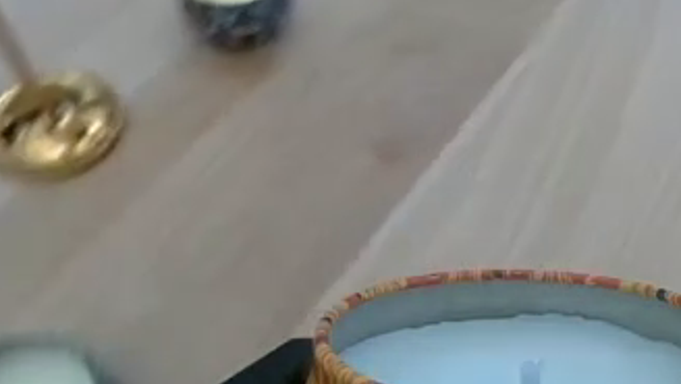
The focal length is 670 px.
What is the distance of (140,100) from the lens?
15.05 inches

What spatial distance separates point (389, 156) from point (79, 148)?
152mm

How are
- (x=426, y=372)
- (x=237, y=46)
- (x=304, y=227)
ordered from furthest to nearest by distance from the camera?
(x=237, y=46)
(x=304, y=227)
(x=426, y=372)

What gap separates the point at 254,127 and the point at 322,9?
0.330 ft

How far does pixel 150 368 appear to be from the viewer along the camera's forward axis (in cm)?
29.6

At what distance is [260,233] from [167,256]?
1.71 inches

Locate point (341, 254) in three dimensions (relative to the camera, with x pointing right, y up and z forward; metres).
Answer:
(0.001, -0.030, 0.326)

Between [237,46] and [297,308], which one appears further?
[237,46]

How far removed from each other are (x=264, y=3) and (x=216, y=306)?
0.545ft

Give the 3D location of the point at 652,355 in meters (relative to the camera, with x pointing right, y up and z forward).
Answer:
(0.046, -0.024, 0.092)

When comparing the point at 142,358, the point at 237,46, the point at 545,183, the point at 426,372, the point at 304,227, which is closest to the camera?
the point at 426,372

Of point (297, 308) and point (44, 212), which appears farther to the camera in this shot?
point (44, 212)

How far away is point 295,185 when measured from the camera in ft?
1.149

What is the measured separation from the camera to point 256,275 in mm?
321

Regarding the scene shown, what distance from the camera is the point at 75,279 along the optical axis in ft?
1.053

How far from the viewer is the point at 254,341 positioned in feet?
0.989

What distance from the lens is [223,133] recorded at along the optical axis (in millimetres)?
369

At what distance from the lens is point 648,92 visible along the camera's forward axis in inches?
7.41

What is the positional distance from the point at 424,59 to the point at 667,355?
0.328 meters

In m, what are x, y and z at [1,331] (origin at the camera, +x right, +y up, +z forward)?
(-0.143, -0.060, 0.307)

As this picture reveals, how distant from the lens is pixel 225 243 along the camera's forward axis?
1.083 feet

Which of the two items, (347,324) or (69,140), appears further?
(69,140)

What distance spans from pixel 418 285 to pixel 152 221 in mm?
252
